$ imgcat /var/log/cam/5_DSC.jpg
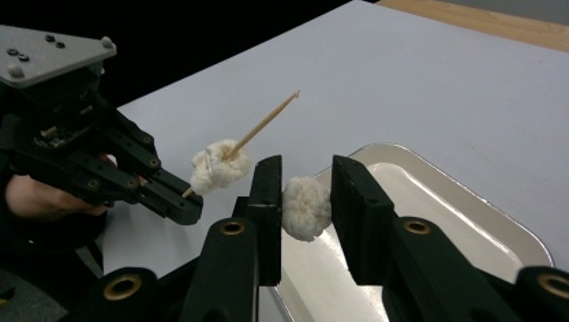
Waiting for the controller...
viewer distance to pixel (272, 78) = 418 mm
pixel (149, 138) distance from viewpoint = 217 mm
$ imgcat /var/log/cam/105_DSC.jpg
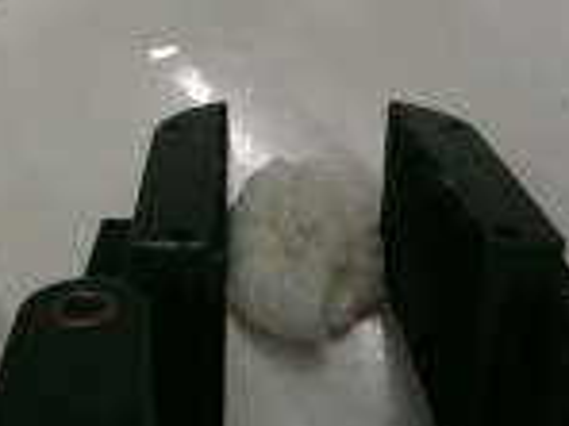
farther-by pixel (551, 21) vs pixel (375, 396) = 24 mm
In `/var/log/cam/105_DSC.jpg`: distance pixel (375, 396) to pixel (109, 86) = 62 mm
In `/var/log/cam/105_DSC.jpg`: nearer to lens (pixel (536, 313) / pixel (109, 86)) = pixel (536, 313)
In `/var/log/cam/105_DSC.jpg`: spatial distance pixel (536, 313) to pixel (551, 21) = 72 mm
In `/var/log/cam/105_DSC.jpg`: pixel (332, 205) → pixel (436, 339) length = 20 mm
